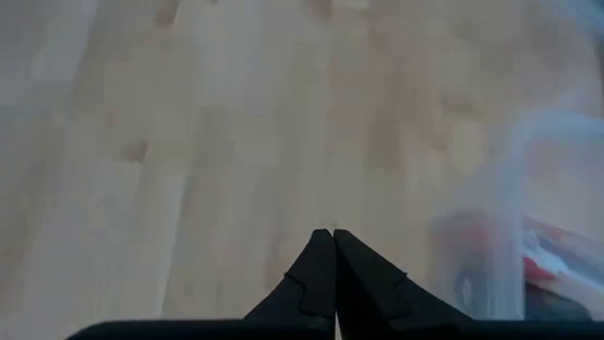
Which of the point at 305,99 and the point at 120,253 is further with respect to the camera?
the point at 305,99

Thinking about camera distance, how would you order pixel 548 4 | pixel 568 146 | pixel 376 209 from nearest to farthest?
pixel 376 209, pixel 568 146, pixel 548 4

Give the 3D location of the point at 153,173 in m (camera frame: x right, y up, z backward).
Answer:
(-0.144, -0.004, -0.342)

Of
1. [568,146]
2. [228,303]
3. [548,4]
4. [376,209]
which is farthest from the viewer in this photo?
[548,4]

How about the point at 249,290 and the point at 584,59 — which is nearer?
the point at 249,290

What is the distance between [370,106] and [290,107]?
0.09m

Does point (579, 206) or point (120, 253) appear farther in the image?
point (579, 206)

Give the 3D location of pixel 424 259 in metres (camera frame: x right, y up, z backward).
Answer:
(0.119, -0.087, -0.342)

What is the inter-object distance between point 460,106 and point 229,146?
25.5 centimetres

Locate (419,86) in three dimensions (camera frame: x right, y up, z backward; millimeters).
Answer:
(130, 92, -396)

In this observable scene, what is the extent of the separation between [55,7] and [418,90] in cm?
40.5

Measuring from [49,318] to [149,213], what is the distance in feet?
0.39

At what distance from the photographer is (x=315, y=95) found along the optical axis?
381 mm

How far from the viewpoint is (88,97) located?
358mm

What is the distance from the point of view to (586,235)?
36.4 centimetres

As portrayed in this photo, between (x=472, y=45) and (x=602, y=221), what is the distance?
0.777 feet

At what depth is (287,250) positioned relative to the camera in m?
0.33

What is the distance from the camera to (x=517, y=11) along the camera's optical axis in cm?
43.4

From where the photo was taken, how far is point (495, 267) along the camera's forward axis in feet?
1.14

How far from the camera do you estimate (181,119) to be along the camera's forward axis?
36.0 centimetres

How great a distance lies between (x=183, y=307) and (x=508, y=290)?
1.012ft

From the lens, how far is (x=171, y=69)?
0.38 m

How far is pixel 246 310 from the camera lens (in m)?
0.31
